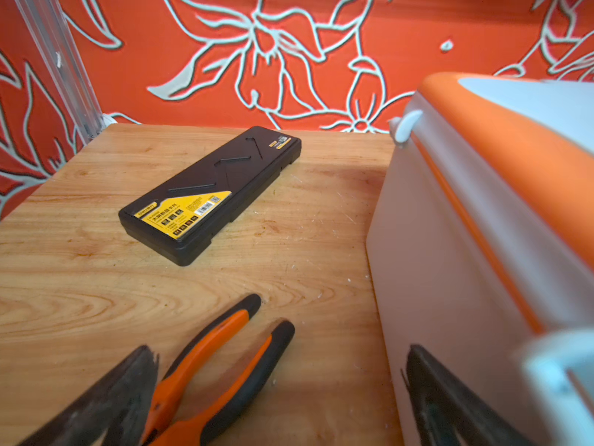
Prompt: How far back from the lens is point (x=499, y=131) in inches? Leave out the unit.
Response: 4.3

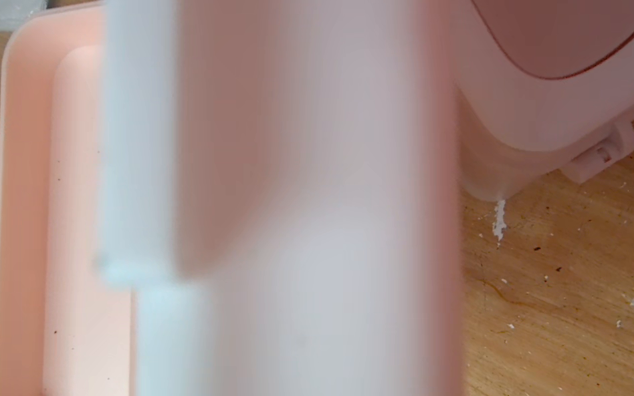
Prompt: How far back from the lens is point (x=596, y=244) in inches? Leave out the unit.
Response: 10.8

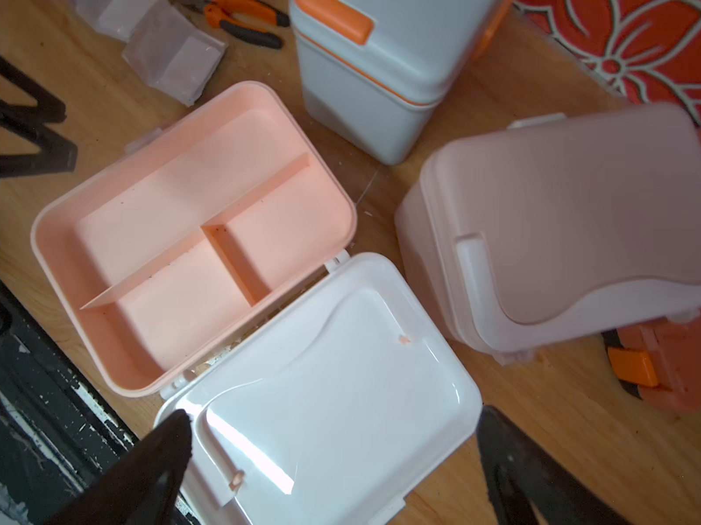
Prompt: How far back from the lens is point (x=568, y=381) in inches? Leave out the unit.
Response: 14.5

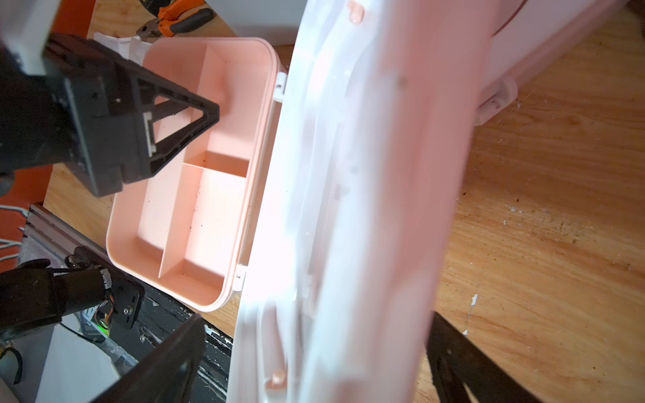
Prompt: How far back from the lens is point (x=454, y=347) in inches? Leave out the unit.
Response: 3.0

